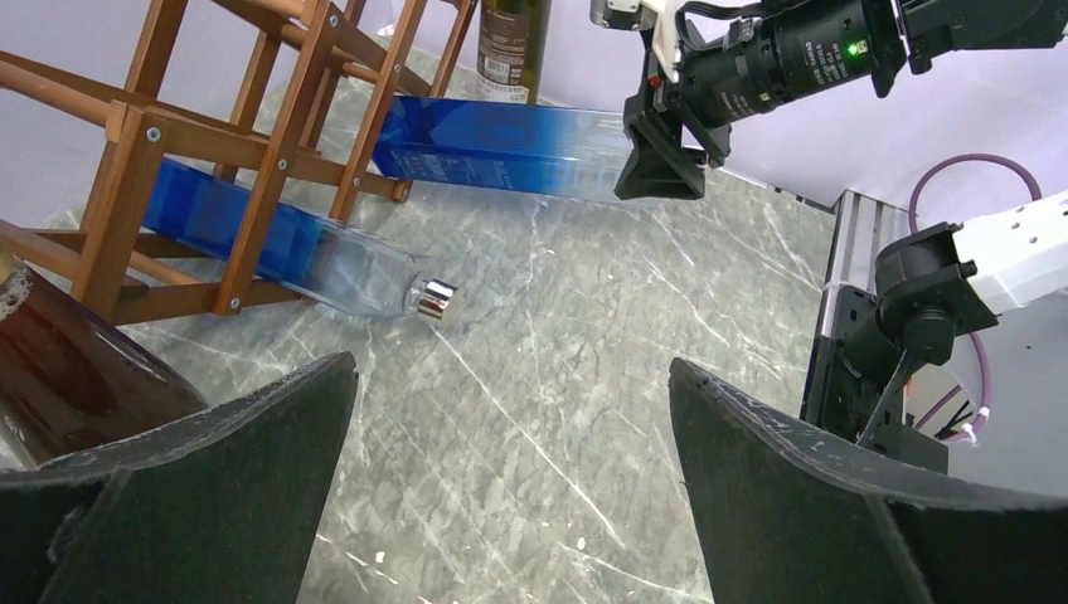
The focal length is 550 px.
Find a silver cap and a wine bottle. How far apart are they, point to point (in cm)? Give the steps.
Silver cap: pixel (438, 292), depth ~ 41.5 cm
Wine bottle: pixel (513, 25), depth ~ 55.9 cm
Gap across the image ~ 28.4 cm
Depth gap = 55.9 - 41.5 = 14.4 cm
Total distance = sqrt(gap across the image**2 + depth gap**2) = sqrt(28.4**2 + 14.4**2) = 31.8 cm
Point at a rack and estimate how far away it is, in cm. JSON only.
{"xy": [154, 128], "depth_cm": 27.4}
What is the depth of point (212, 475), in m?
0.084
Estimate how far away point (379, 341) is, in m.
0.479
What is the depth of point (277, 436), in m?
0.105
